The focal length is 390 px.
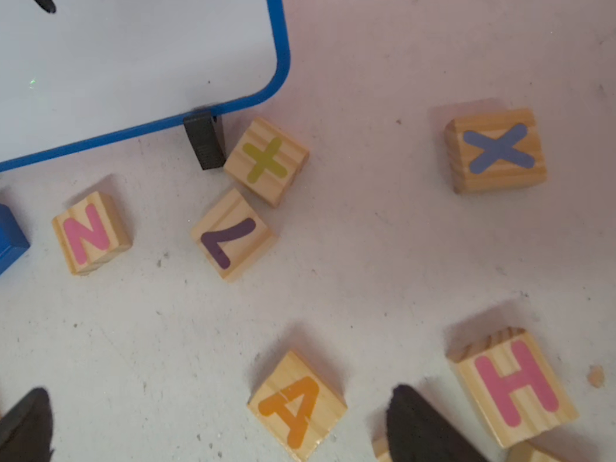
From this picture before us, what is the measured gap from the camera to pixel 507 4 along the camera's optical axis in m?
0.211

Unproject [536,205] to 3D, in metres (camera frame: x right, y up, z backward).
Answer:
(0.098, 0.012, -0.200)

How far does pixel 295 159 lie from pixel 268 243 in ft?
0.129

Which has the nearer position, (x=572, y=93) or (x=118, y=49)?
(x=118, y=49)

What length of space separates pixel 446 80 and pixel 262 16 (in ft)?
0.330

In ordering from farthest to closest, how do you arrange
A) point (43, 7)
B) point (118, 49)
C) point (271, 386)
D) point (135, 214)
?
point (135, 214) → point (271, 386) → point (118, 49) → point (43, 7)

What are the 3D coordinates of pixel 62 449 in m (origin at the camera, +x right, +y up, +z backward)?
(-0.123, -0.102, -0.187)

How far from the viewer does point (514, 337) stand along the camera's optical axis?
180 mm

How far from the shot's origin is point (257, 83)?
179 mm

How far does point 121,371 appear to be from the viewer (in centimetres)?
19.1

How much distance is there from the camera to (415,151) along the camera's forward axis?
0.202m

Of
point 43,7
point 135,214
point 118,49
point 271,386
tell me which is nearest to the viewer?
point 43,7

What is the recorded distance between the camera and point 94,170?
20.1cm

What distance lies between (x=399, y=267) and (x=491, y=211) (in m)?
0.047

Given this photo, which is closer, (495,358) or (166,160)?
(495,358)

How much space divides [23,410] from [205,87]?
0.139 m

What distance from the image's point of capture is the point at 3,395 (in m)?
0.189

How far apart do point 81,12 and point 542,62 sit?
0.696 feet

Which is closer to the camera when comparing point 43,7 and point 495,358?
point 43,7

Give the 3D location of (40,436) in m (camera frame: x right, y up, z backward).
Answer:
(-0.060, -0.043, -0.083)

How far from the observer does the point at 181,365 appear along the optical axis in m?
0.191

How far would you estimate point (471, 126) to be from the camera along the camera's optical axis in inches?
7.42

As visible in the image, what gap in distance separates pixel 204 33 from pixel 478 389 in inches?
6.85
